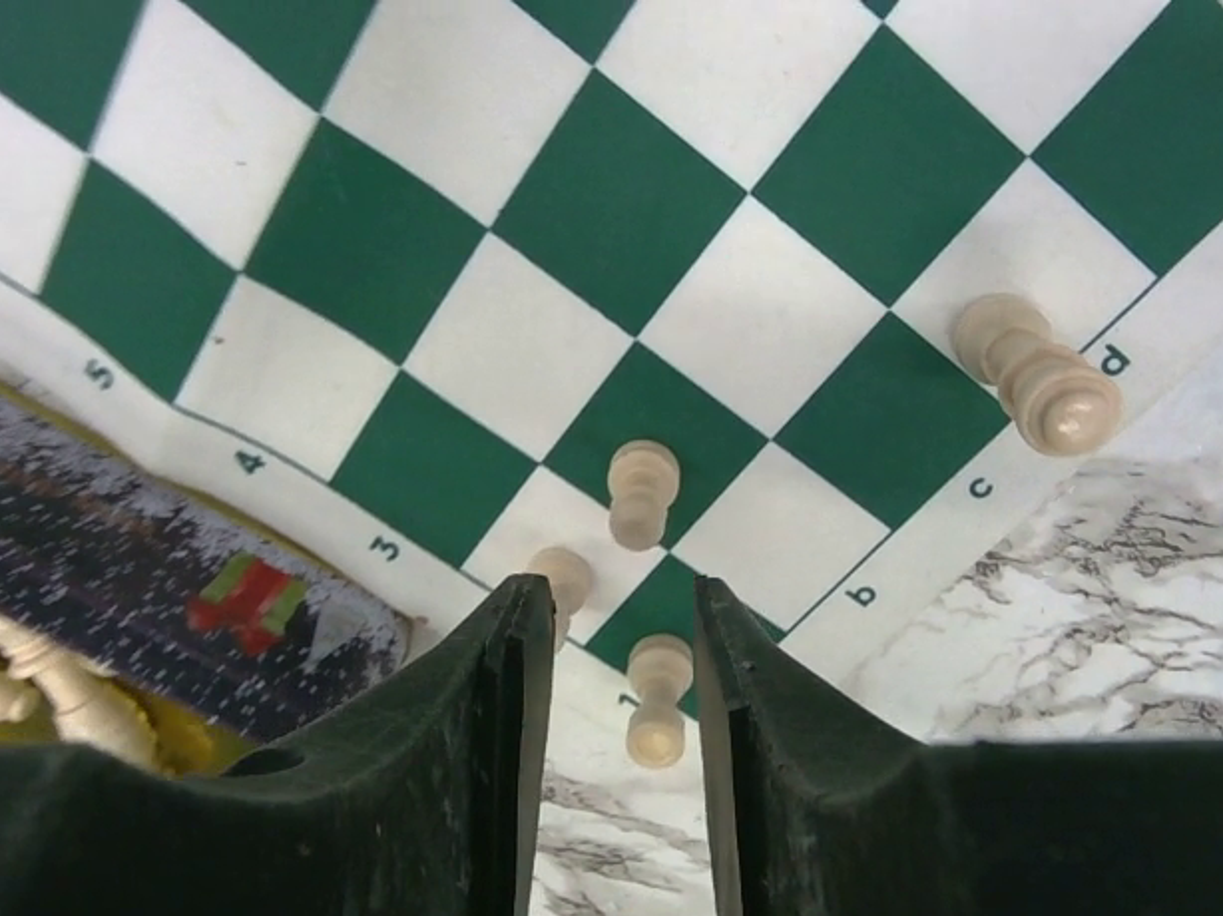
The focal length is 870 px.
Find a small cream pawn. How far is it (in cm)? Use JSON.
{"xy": [660, 658], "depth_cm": 21.1}
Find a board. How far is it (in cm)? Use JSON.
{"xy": [389, 249], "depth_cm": 17.6}
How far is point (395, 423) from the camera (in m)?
0.194
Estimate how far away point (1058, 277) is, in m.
0.170
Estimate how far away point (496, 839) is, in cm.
9.7
